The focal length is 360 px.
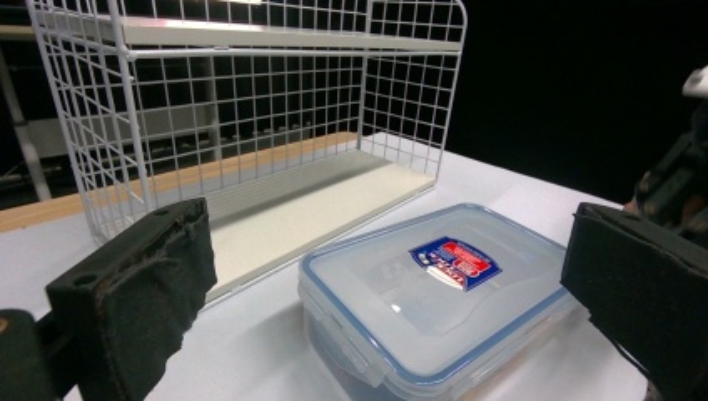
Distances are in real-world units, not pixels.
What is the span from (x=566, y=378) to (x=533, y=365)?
0.073 feet

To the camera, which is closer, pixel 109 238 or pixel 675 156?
pixel 675 156

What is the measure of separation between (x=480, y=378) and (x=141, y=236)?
0.184m

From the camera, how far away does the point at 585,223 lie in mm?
82

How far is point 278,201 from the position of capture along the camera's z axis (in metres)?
0.427

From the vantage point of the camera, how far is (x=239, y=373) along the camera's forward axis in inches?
9.27

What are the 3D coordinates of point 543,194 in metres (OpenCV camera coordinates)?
(0.284, -0.009, 0.542)

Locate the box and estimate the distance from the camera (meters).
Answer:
[434, 289], 0.224 meters

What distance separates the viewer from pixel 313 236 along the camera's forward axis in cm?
36.8

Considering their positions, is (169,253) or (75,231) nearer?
(169,253)

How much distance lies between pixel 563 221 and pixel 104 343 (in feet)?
1.696

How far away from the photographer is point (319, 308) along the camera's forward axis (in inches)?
8.86

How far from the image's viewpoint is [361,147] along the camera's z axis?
2.130 feet

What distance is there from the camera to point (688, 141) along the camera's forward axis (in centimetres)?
25.4

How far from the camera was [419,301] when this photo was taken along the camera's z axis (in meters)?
0.215

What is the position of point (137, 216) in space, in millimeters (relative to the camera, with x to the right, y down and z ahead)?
(-227, 16, 378)

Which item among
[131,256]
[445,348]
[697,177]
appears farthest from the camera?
[697,177]

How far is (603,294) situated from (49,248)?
421mm
